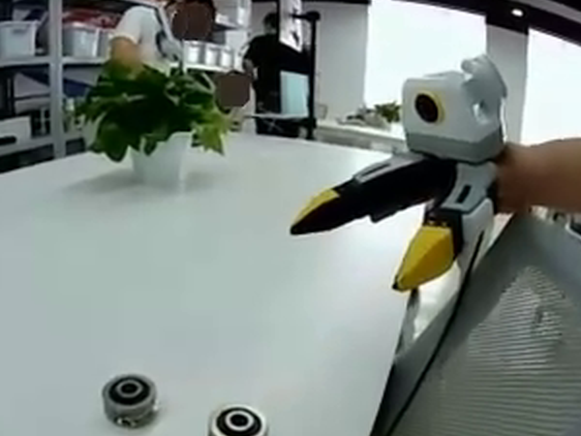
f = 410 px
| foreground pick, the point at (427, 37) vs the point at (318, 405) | the point at (318, 405) |
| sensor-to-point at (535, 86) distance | 466.9 centimeters |
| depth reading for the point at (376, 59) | 533.2 centimeters |
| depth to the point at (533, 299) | 26.2 centimeters |
